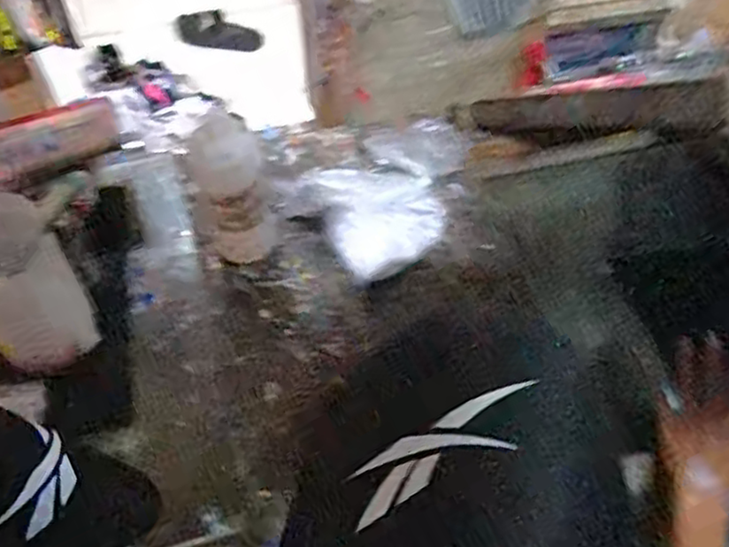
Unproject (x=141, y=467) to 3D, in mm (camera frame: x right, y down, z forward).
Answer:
(-254, 222, 788)

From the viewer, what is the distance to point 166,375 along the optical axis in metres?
0.857

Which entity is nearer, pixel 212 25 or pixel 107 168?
pixel 107 168

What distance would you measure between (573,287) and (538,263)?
0.226ft

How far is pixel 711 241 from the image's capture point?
42.03 inches

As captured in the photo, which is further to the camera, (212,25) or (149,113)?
(212,25)

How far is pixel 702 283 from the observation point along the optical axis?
106.1cm

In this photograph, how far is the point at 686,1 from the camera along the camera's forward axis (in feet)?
4.142

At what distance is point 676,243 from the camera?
1.082 m

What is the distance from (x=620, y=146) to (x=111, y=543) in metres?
0.927

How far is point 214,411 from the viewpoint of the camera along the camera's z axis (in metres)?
0.837

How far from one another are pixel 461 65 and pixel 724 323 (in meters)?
0.567

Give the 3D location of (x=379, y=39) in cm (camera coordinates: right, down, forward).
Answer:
(2.3, -34.7, 102.3)

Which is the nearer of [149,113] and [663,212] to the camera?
[663,212]

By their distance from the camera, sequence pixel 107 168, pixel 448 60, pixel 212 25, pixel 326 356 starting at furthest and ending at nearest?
pixel 212 25 → pixel 448 60 → pixel 107 168 → pixel 326 356

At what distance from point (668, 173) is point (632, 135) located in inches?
3.23

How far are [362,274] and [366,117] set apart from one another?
37.2 cm

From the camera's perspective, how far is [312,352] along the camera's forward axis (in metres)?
0.881

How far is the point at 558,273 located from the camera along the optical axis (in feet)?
3.749

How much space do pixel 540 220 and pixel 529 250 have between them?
5.3cm

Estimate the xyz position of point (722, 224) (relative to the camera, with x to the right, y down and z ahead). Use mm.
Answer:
(552, -76, 1065)

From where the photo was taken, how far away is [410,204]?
946mm

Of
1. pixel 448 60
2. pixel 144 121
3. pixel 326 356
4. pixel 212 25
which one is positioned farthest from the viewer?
pixel 212 25
